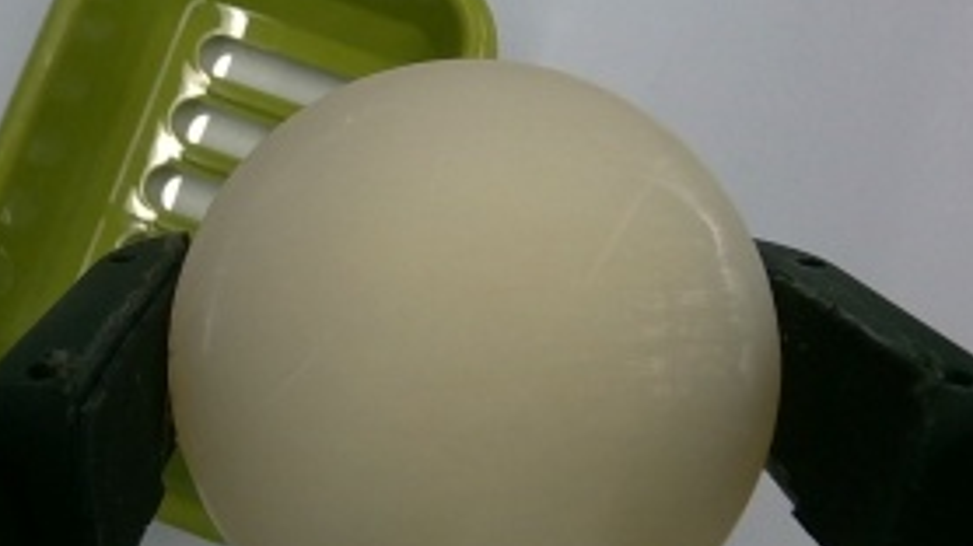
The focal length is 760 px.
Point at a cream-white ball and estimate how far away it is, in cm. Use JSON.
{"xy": [477, 344], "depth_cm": 7.5}
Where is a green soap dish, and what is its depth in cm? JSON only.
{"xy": [236, 1], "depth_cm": 18.9}
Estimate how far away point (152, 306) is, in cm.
8.0
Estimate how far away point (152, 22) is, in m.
0.185
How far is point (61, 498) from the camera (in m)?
0.066
